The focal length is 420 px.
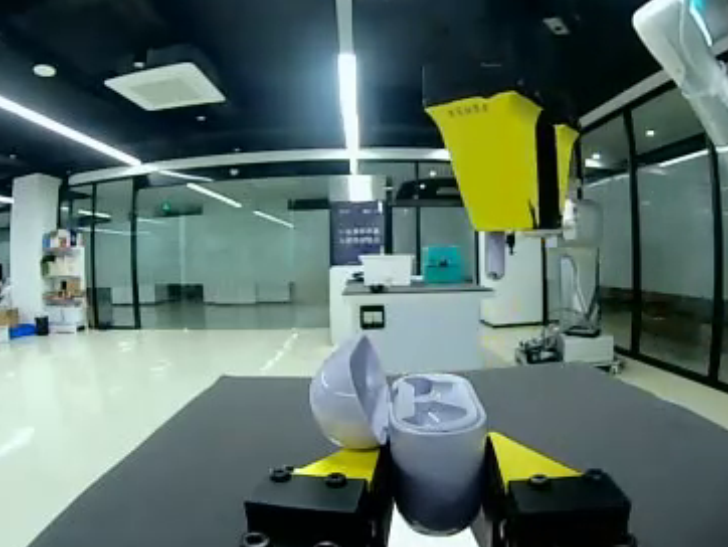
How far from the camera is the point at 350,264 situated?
4253 millimetres

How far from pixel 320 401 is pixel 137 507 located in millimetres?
312

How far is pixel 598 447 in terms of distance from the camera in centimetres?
36.1

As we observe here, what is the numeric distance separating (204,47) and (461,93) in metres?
3.785

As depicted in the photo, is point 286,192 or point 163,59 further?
point 286,192

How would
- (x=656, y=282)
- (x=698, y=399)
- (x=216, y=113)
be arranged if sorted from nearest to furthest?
1. (x=698, y=399)
2. (x=656, y=282)
3. (x=216, y=113)

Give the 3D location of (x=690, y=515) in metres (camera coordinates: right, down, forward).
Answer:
(0.232, 0.186, 0.206)

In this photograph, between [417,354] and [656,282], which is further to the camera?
[656,282]

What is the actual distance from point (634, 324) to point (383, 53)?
3.232m

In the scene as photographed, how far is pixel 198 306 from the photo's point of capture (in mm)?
5083

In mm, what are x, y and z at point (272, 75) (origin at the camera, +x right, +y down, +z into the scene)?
(-937, -1848, 3660)

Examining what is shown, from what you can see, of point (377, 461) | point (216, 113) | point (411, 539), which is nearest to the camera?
point (377, 461)

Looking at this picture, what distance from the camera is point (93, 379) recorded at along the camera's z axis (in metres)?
2.905

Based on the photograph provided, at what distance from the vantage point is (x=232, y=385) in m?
0.707

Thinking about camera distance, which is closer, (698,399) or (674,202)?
(698,399)

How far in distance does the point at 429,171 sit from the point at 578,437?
5.154 metres

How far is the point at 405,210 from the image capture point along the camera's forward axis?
4.981 metres

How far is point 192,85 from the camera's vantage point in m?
3.275

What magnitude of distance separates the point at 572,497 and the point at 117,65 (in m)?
4.213

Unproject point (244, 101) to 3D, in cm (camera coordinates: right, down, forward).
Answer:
(-133.9, -179.8, 414.9)

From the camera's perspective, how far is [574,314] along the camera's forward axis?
2993 mm

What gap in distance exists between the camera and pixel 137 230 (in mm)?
5109

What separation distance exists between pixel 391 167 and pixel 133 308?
3.844m
